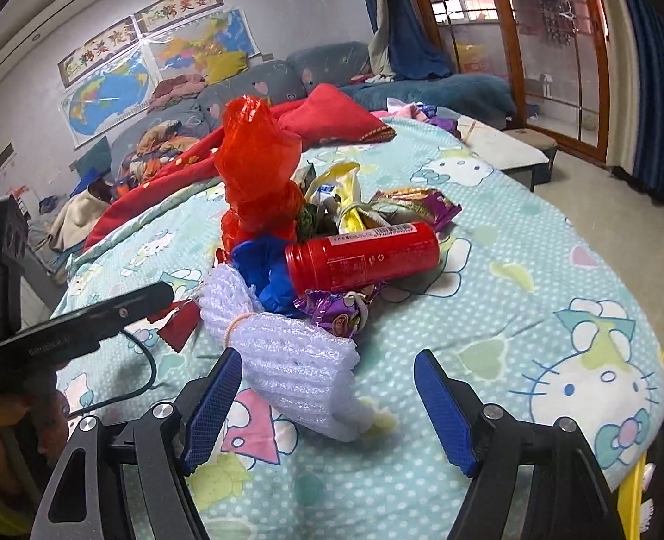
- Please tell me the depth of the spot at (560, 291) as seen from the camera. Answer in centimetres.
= 14.4
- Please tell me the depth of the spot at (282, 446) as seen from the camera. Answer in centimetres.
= 12.4
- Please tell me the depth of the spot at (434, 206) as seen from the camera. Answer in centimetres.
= 20.9
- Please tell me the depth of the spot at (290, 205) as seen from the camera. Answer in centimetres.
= 18.9
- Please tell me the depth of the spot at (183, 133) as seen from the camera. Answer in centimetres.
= 184.4
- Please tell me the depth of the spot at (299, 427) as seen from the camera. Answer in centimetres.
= 13.0
